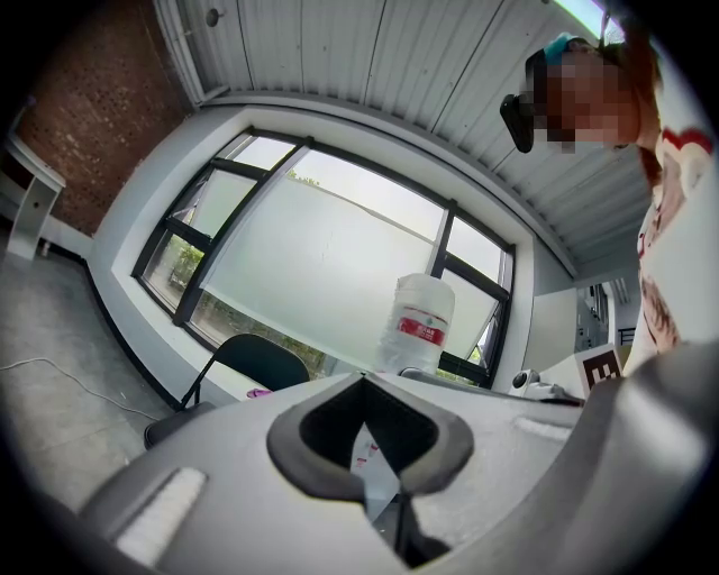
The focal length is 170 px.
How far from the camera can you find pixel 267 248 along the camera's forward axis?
3.942 ft

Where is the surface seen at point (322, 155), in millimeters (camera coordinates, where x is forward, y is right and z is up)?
(1468, -399, 1377)

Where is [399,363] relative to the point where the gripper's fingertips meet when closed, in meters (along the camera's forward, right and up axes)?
(0.441, 0.122, -0.206)

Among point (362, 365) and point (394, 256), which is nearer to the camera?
point (362, 365)

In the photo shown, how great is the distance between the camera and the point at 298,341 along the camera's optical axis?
1.15m

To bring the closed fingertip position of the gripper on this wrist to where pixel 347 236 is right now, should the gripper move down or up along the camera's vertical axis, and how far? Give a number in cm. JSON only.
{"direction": "up", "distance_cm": 46.8}

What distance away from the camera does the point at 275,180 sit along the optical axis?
4.248 feet

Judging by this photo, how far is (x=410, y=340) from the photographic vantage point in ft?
1.86

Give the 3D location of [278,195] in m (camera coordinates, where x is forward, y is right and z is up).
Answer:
(1.300, -0.737, 0.818)

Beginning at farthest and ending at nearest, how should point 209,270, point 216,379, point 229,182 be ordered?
1. point 229,182
2. point 209,270
3. point 216,379

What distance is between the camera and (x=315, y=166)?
1423mm

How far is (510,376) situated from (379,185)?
6.654 ft

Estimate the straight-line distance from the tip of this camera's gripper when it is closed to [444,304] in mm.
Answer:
578

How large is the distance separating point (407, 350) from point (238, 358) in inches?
27.46

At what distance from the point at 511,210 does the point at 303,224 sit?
198.2cm

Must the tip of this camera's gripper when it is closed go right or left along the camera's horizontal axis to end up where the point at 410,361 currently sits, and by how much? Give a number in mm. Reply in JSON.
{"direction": "right", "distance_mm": 160}

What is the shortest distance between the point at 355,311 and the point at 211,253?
1.18 meters

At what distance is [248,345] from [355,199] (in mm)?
1356

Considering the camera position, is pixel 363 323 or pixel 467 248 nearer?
pixel 363 323

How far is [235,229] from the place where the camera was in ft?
3.76

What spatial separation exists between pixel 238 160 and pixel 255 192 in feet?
2.58

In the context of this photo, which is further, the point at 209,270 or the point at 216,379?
the point at 209,270

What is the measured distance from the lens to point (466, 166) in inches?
46.19

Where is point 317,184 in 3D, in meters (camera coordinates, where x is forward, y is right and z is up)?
(1.379, -0.403, 0.947)

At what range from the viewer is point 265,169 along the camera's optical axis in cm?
134.8

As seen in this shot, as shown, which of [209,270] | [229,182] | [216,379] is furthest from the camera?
[229,182]

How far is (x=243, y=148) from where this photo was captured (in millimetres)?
1386
